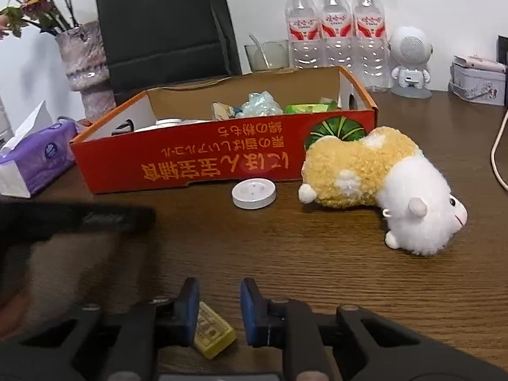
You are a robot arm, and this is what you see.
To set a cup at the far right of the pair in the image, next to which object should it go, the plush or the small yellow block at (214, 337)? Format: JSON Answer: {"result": "the plush"}
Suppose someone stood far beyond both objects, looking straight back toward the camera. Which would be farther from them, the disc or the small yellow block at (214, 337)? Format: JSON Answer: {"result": "the small yellow block"}
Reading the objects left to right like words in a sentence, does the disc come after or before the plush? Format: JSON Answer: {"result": "before"}
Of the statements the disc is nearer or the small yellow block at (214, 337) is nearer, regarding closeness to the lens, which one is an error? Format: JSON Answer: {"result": "the disc is nearer"}
